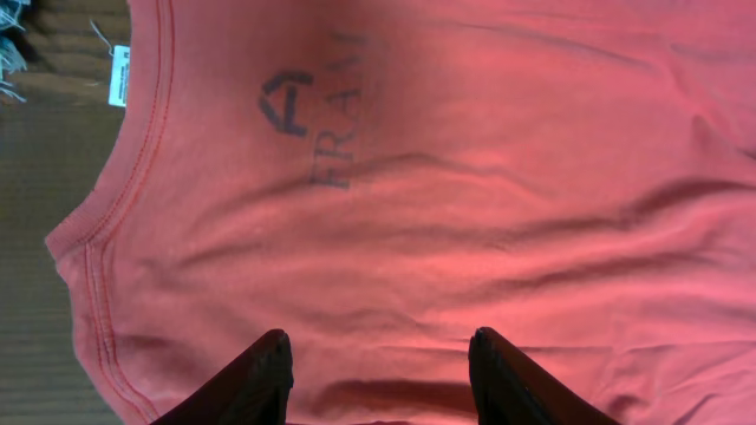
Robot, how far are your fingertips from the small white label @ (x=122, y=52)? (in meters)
0.215
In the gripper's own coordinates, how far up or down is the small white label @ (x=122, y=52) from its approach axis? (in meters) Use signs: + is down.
-0.060
